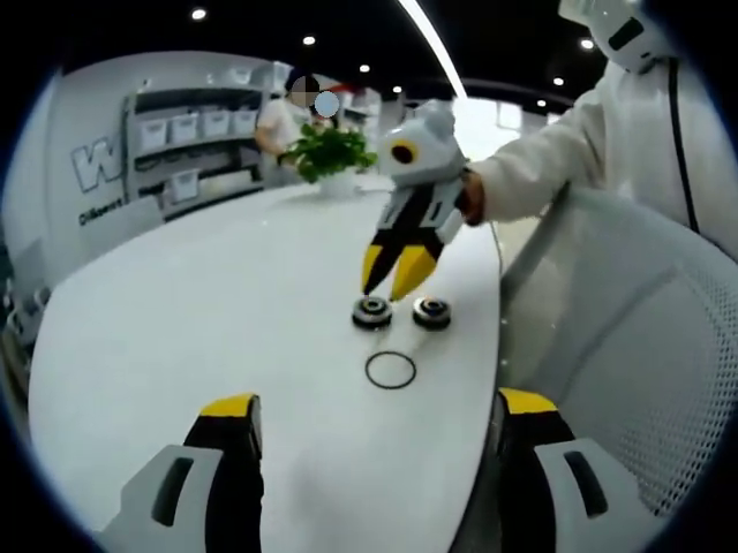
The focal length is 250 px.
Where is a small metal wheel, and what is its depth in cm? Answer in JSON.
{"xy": [431, 311], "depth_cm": 25.4}
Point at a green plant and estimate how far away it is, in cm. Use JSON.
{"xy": [324, 152], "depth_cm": 79.0}
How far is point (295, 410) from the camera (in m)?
0.163
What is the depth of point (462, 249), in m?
0.461
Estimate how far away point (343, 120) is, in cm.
318.0
